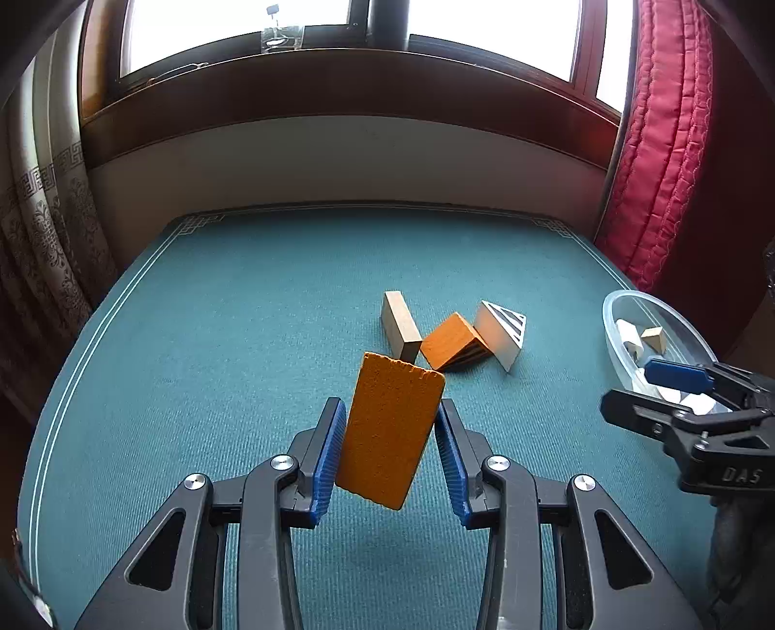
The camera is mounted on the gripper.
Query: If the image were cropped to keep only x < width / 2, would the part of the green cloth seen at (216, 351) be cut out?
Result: no
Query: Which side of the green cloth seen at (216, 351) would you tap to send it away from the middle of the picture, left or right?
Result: right
